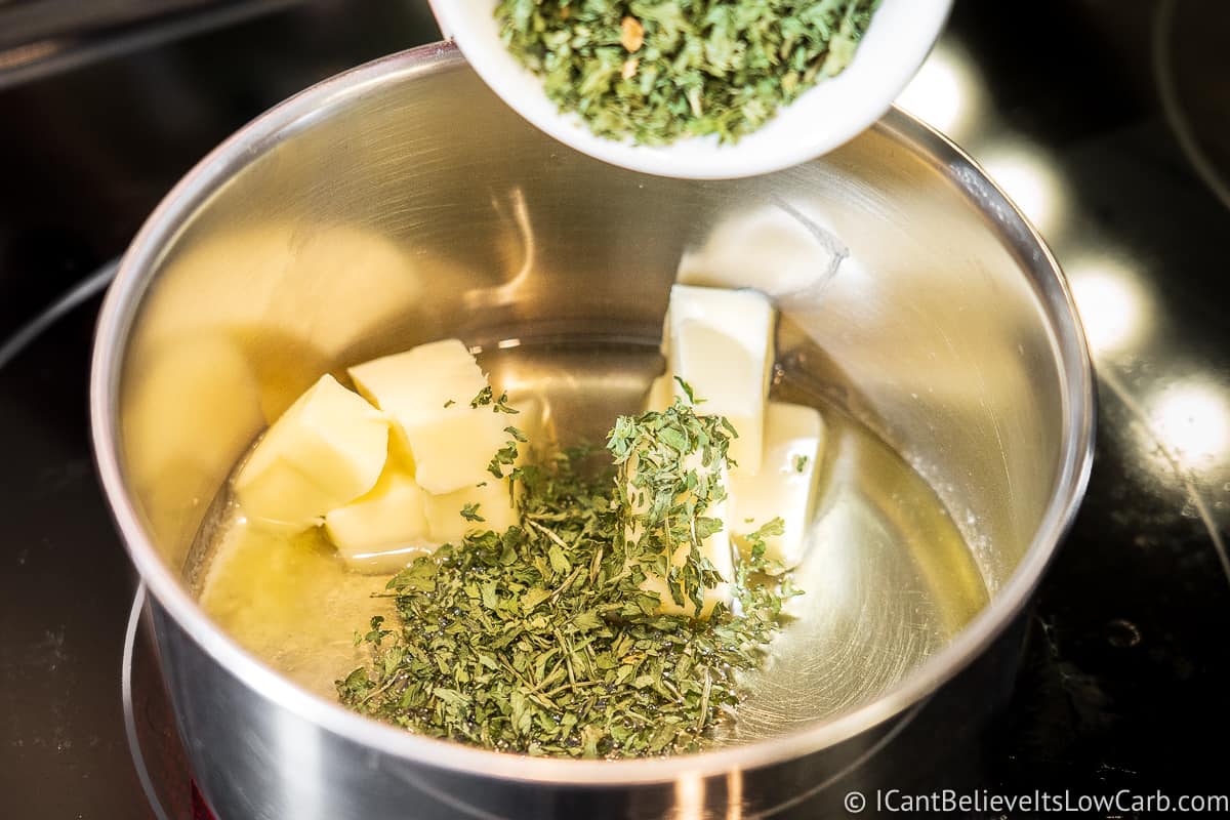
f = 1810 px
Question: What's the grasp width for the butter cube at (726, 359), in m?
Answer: 0.020

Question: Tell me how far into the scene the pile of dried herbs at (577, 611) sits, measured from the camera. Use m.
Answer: 0.319

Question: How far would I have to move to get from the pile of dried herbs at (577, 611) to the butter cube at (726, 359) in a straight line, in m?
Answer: 0.060

